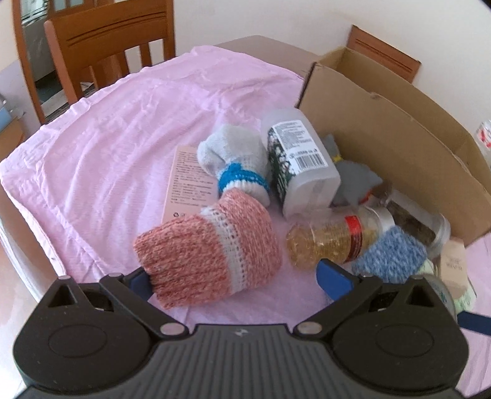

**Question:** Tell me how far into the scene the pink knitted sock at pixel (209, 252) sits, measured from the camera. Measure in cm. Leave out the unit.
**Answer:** 12.1

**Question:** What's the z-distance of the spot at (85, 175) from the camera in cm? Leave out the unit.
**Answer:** 18.5

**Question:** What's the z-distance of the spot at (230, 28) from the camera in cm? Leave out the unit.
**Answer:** 107.5

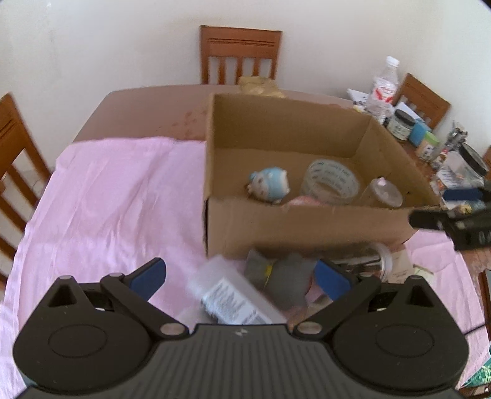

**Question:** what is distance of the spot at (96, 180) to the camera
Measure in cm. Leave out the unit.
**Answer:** 30.9

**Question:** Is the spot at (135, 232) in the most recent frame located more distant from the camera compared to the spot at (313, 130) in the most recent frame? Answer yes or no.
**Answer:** No

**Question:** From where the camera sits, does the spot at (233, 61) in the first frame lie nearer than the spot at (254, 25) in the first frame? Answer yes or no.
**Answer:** Yes

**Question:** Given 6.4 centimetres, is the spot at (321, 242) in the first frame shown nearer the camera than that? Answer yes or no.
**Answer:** No

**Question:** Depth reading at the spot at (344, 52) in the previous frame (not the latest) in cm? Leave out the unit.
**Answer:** 31.6

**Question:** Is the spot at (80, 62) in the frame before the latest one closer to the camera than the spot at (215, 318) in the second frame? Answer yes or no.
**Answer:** No

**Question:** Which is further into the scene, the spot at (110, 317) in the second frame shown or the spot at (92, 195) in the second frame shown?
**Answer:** spot at (92, 195) in the second frame shown

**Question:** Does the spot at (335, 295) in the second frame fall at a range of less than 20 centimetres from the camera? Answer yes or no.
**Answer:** Yes

